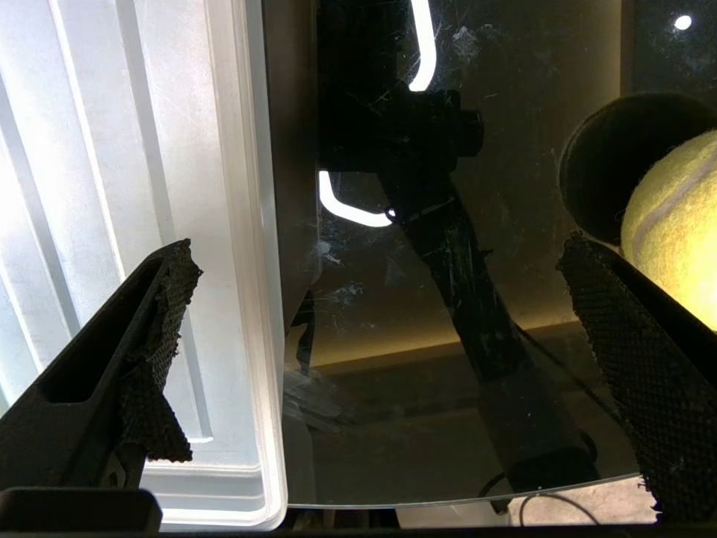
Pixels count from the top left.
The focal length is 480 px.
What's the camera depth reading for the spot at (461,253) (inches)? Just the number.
7.8

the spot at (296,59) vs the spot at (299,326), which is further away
spot at (299,326)

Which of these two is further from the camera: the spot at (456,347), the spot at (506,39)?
spot at (456,347)

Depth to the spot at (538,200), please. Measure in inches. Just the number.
7.4

